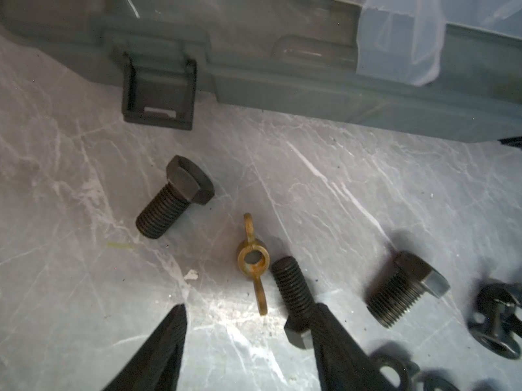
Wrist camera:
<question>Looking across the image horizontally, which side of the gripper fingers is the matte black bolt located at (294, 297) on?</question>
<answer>right</answer>
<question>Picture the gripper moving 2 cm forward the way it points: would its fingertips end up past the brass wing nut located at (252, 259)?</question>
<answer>no</answer>
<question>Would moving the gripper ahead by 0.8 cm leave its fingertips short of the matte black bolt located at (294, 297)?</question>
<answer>yes</answer>
